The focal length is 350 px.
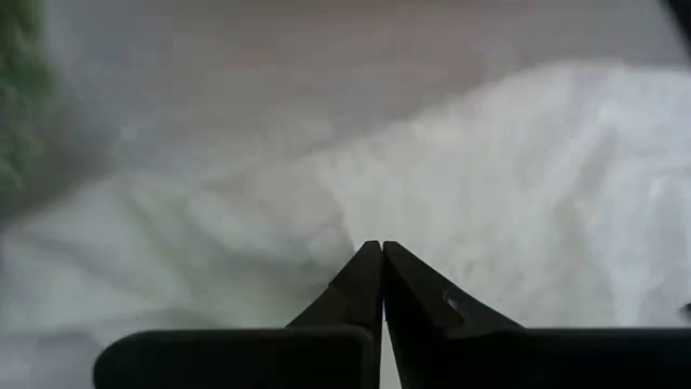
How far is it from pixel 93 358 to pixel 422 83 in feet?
0.733

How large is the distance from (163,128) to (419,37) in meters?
0.182

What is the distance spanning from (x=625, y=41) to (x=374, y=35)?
0.359 meters

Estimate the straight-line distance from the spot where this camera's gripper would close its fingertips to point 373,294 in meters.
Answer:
0.039

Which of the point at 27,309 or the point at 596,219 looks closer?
the point at 27,309

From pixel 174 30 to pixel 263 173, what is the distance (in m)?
0.082

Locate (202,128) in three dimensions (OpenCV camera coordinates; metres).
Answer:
(-0.067, -0.032, 0.161)

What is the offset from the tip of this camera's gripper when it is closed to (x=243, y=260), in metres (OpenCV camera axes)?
(-0.056, 0.008, 0.042)

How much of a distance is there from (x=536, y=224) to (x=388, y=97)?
13.7cm

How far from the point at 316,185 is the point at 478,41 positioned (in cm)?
19.5

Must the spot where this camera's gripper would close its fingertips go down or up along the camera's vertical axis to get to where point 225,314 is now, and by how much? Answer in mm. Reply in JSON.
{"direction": "down", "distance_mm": 29}

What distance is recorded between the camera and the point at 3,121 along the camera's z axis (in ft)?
0.420

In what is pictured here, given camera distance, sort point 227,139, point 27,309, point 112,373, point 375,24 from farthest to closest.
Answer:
point 375,24 > point 227,139 > point 27,309 > point 112,373

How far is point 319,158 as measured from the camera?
0.602 ft

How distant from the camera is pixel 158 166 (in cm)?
14.7

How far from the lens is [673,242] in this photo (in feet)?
1.062

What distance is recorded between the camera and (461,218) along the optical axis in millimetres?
216

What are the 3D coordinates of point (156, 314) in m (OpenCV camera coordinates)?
(-0.073, 0.044, 0.131)

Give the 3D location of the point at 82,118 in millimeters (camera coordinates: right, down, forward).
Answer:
(-108, -32, 140)

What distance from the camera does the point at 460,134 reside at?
237 mm

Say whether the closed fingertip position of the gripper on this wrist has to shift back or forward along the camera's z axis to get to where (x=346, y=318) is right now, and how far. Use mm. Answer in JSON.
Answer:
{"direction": "back", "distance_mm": 48}

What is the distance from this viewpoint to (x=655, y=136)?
364mm

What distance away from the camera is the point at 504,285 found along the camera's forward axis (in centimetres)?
21.6

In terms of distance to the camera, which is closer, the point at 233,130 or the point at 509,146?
the point at 233,130

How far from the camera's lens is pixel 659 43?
441mm

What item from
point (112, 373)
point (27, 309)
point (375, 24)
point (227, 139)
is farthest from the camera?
point (375, 24)

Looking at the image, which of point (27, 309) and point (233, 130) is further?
point (233, 130)
